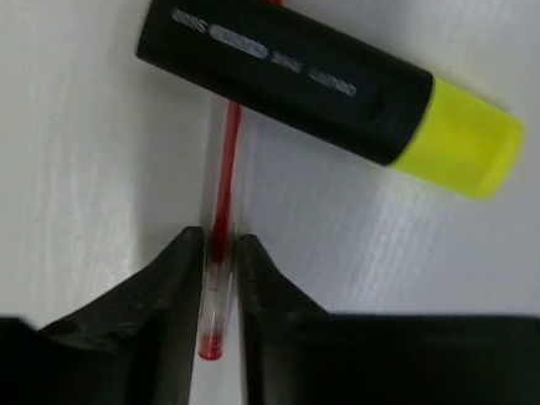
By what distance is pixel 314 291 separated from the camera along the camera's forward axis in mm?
160

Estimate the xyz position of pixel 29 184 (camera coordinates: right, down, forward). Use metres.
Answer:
(-0.073, -0.005, 0.142)

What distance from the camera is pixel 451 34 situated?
0.139 m

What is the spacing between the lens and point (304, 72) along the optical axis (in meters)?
0.119

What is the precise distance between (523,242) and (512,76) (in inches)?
2.10

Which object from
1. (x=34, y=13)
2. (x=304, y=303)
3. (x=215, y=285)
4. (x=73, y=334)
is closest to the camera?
(x=73, y=334)

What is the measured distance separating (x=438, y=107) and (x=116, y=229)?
0.325 feet

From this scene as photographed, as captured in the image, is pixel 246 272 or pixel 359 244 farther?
pixel 359 244

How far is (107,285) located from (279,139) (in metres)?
0.072

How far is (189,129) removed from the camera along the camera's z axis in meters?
0.141

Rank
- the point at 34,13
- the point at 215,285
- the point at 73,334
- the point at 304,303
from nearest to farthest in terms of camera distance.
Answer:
the point at 73,334 → the point at 304,303 → the point at 34,13 → the point at 215,285

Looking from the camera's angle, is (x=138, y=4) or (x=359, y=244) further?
(x=359, y=244)

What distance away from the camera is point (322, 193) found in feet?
0.493

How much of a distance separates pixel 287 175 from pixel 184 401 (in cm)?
6.9

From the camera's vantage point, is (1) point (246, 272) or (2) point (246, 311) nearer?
(2) point (246, 311)

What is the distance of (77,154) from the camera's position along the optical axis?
0.460 ft

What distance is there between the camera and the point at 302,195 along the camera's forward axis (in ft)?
0.492

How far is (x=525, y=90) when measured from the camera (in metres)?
0.146

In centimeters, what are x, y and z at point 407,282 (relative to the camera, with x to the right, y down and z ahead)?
(4.4, 2.6, 16.2)

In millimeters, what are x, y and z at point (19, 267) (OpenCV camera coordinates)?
(-79, 21, 149)

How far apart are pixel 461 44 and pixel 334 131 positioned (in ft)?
0.159

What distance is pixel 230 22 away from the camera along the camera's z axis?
0.113 metres

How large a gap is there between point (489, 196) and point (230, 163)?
0.081 meters
